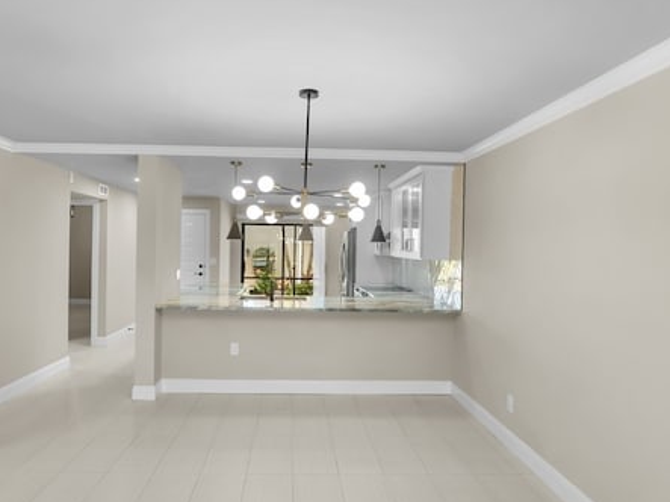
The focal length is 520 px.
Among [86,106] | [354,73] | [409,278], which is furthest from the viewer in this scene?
[409,278]

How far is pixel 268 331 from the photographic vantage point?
511cm

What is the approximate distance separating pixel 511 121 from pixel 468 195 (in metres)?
1.22

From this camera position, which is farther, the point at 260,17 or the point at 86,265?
the point at 86,265

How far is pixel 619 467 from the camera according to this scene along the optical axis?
2630 mm

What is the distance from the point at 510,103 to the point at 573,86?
16.0 inches

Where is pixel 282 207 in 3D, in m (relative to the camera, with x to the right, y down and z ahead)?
(-1.00, -0.81, 9.78)

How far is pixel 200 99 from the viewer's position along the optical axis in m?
3.18

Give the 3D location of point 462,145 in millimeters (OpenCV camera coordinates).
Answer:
(1090, -910, 4626)

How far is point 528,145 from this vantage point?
12.0 ft

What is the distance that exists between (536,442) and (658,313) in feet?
4.79

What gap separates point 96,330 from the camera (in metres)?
6.93

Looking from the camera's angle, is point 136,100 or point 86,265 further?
point 86,265

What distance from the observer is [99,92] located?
3044 mm

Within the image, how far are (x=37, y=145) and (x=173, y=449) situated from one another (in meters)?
2.96

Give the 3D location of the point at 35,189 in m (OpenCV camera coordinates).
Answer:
(-2.95, -0.60, 4.98)

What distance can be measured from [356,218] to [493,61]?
188cm

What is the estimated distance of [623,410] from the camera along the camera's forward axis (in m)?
2.60

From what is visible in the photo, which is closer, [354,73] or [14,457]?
[354,73]

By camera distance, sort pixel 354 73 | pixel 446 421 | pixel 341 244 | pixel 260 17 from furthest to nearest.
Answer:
1. pixel 341 244
2. pixel 446 421
3. pixel 354 73
4. pixel 260 17

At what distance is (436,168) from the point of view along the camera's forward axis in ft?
16.5

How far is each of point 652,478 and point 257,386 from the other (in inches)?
136

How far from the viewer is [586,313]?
293 cm
